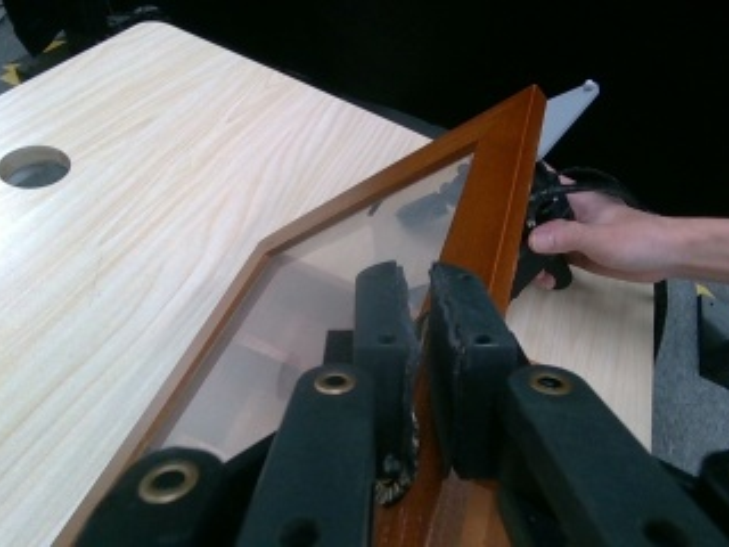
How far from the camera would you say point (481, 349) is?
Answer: Depth: 77 millimetres.
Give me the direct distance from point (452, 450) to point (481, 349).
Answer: 19 millimetres
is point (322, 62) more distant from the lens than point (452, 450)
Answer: Yep
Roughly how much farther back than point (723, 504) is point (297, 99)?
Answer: by 464 millimetres
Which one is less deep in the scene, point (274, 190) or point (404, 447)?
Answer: Point (404, 447) sits closer.
